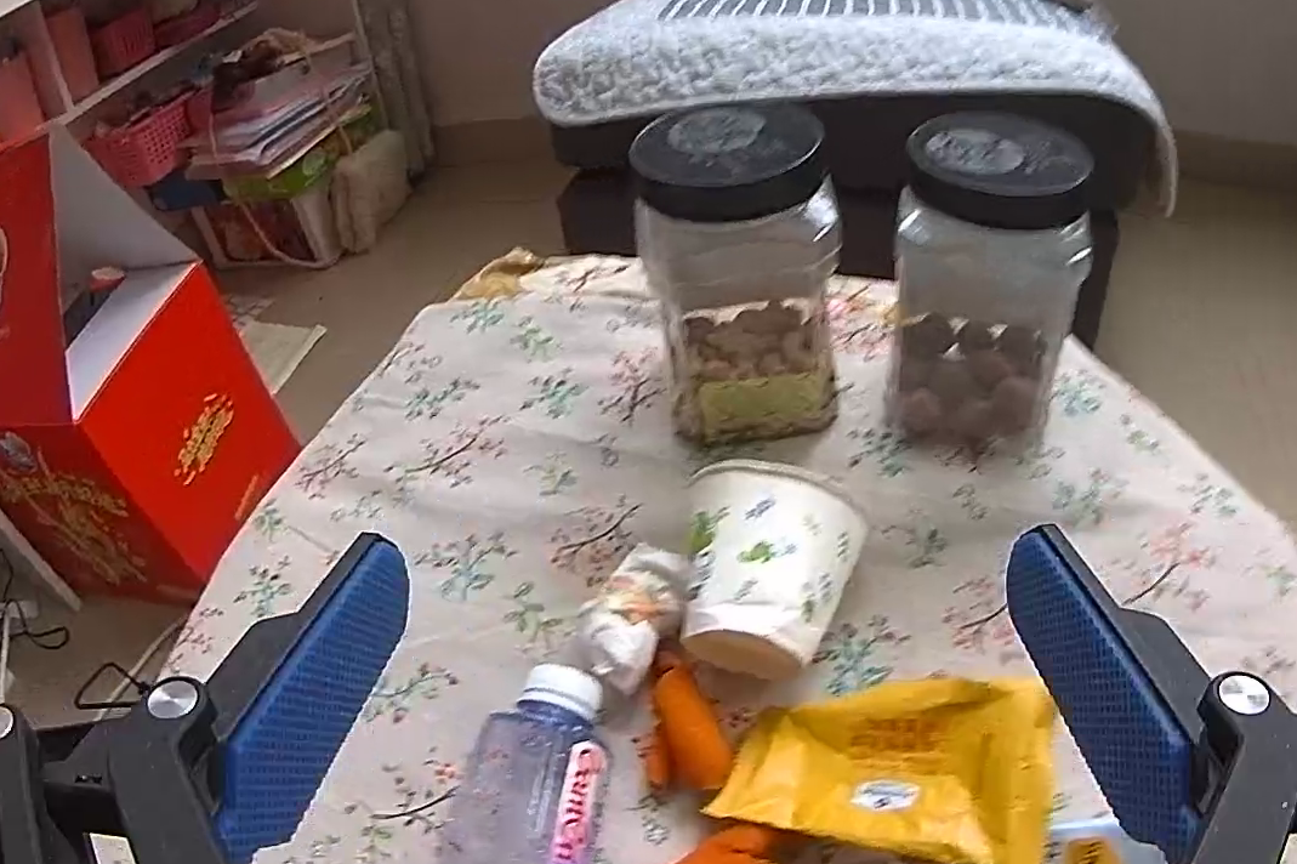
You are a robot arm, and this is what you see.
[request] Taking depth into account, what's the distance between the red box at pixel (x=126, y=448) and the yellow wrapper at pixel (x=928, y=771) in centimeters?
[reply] 67.4 cm.
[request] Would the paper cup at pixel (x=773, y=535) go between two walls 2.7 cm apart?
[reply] No.
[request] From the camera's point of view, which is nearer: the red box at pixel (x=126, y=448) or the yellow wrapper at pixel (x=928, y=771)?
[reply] The yellow wrapper.
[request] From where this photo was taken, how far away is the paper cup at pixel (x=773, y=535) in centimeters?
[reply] 30.1 cm.
